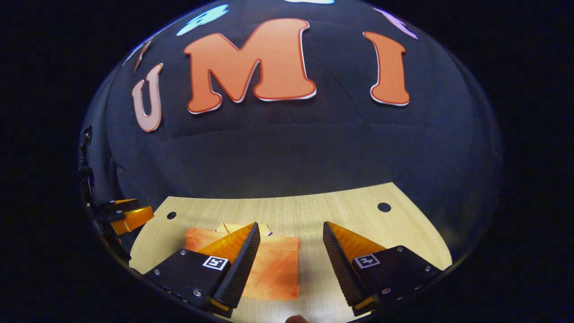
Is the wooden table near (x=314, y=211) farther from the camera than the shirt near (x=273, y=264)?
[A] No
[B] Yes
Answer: B
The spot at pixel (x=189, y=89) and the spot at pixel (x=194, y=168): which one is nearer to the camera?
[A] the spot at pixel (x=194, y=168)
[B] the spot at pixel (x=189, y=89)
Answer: B
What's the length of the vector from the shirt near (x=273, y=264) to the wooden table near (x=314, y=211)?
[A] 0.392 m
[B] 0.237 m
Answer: B
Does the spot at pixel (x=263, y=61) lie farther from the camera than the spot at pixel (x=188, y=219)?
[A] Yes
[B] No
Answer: B
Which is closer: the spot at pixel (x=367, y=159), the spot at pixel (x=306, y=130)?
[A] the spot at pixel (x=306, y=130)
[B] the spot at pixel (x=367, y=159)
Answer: A
